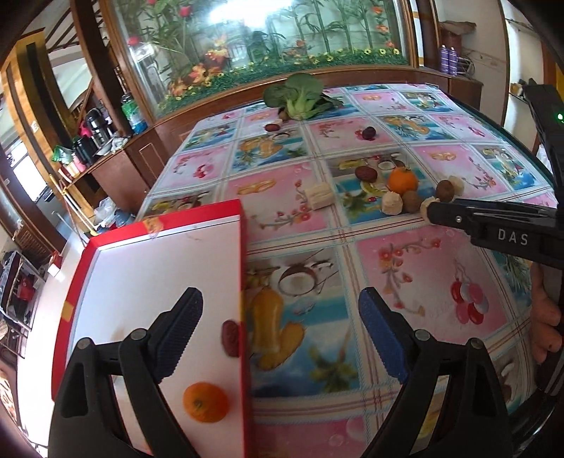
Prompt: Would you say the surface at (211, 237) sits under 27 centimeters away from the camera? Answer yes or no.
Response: Yes.

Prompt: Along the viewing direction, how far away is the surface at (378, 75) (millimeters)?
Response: That's 915 millimeters.

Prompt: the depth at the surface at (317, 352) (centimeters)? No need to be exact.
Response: I'd estimate 13 centimeters.

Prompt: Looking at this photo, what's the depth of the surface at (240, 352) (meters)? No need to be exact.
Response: The camera is 0.12 meters from the surface at (240, 352).

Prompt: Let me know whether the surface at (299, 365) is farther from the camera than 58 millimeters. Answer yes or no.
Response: Yes.

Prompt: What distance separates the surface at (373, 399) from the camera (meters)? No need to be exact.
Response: Approximately 0.10 meters.

